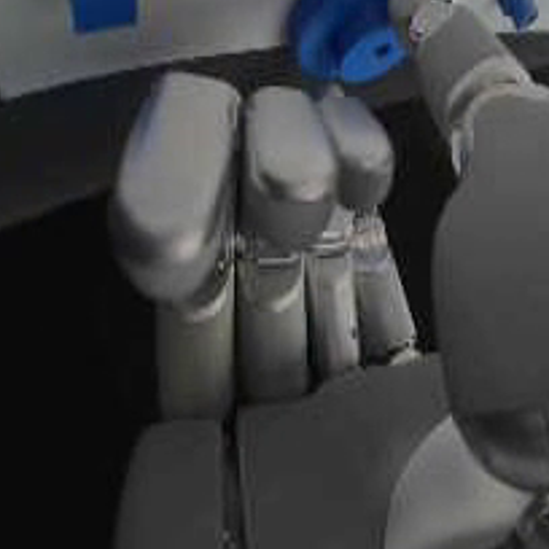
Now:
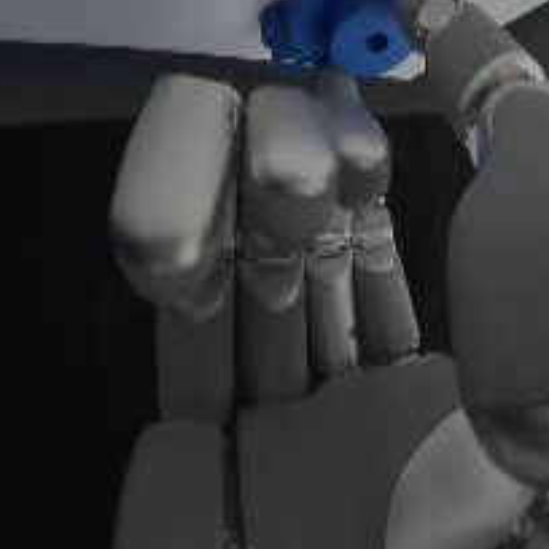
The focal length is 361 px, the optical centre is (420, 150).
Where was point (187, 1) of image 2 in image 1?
out of view
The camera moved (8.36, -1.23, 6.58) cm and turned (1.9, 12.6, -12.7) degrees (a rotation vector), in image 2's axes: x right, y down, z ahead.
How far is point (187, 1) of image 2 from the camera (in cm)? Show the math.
In image 1: out of view, so can't triangulate
Estimated depth: about 11.5 cm
